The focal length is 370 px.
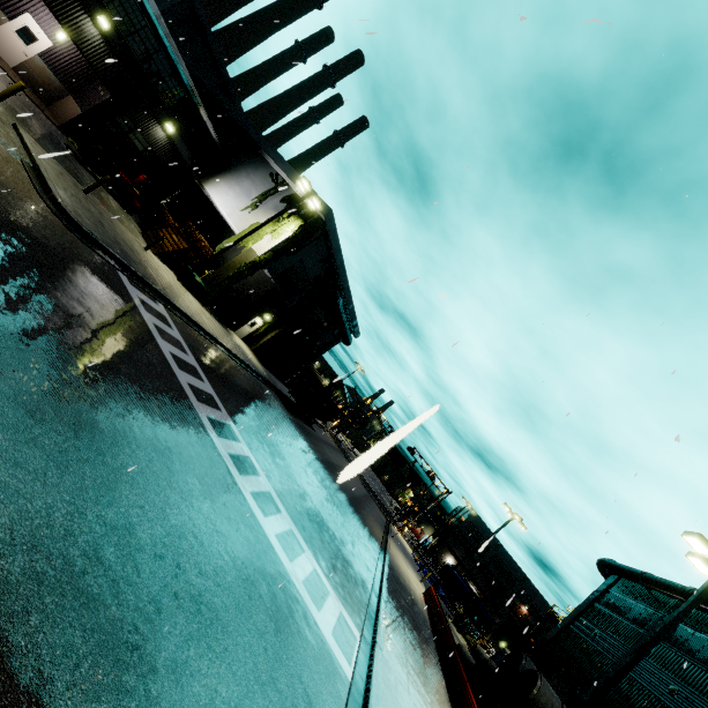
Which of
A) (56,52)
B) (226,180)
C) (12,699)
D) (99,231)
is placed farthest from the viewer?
(226,180)

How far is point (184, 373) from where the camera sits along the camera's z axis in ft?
41.3

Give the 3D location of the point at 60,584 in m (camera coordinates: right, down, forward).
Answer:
(-3.17, 2.49, 3.99)

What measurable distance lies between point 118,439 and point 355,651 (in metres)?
8.58

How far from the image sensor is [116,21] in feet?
62.2

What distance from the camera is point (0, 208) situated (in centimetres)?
839

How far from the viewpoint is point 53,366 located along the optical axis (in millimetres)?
6357

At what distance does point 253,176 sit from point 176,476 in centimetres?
2567

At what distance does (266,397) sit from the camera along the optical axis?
2522 centimetres

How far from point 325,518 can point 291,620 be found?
959 centimetres

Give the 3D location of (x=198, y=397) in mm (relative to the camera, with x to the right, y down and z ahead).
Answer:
(-5184, 1454, 12231)

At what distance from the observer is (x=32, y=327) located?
655cm

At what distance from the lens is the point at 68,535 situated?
448 cm

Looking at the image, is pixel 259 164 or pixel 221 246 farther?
pixel 259 164

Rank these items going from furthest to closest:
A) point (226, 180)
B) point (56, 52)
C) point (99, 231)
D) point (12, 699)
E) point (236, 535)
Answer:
1. point (226, 180)
2. point (56, 52)
3. point (99, 231)
4. point (236, 535)
5. point (12, 699)

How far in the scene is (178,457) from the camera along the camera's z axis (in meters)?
8.28

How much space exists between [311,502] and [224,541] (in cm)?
969

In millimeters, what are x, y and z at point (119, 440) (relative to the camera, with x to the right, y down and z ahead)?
(-4259, 1570, 6686)

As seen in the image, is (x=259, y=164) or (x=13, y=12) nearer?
(x=13, y=12)

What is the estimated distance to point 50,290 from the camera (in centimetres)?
799

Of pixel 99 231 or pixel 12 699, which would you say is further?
pixel 99 231

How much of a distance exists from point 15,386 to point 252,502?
672cm

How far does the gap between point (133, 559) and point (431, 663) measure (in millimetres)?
16630
